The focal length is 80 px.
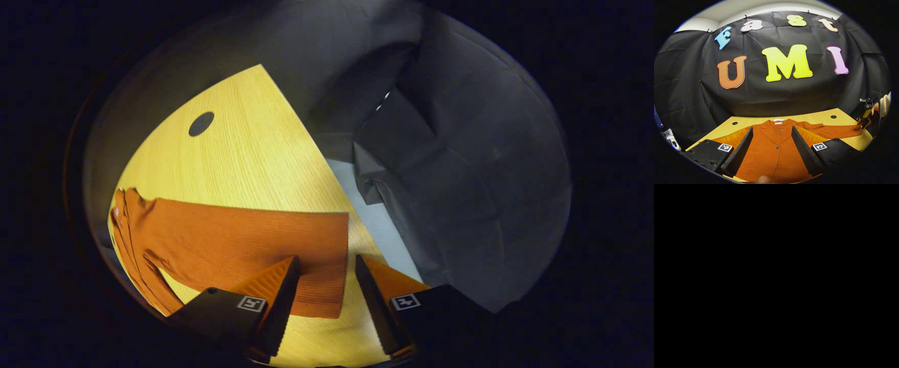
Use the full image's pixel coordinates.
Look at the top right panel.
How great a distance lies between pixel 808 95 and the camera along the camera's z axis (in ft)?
1.919

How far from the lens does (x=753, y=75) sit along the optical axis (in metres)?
0.588

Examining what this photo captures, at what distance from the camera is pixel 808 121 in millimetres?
521

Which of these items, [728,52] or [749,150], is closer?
[749,150]

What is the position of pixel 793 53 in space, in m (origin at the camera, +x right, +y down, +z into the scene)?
(0.127, -0.323, 0.531)

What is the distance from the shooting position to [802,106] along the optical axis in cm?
62.2

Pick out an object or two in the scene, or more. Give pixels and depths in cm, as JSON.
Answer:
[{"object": "table", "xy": [814, 118], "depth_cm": 53.7}, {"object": "garment", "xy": [773, 153], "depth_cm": 27.0}]

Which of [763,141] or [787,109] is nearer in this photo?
[763,141]

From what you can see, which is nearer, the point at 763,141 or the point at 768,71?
the point at 763,141

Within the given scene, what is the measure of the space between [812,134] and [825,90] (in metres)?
0.585

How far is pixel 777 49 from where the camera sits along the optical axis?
1.775 ft

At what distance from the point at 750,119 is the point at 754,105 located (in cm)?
16.7

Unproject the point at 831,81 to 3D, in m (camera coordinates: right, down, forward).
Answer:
(0.436, -0.097, 0.536)

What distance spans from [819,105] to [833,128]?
30.3 centimetres

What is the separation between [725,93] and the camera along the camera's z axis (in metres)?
0.614

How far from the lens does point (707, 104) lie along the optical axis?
0.607 meters

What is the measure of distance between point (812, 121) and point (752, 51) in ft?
2.495

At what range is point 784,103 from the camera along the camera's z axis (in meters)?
0.609
